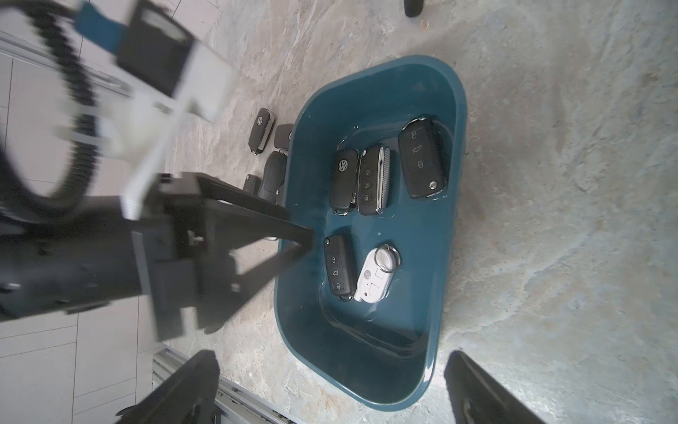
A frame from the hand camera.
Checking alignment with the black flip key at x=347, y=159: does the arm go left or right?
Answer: Right.
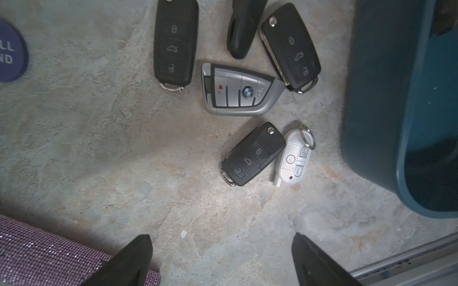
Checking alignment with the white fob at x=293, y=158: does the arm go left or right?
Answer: Right.
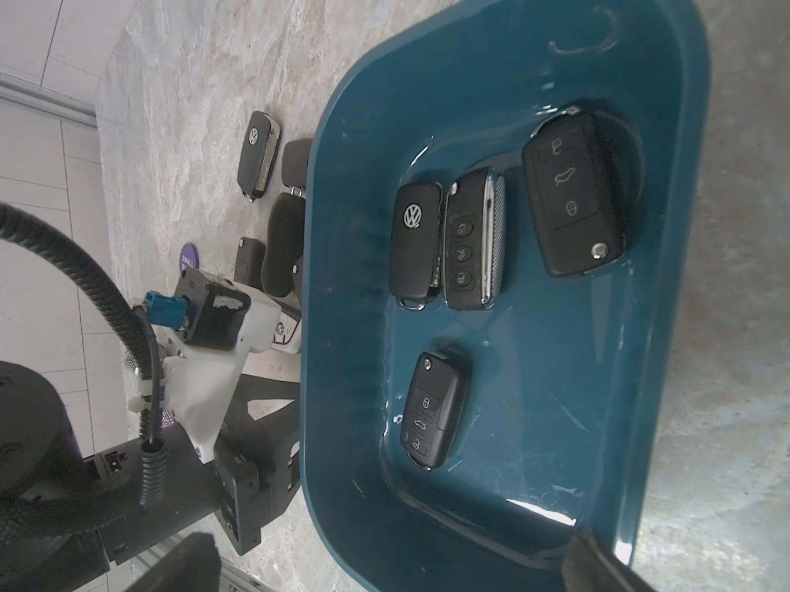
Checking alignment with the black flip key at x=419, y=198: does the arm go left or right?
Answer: Right.
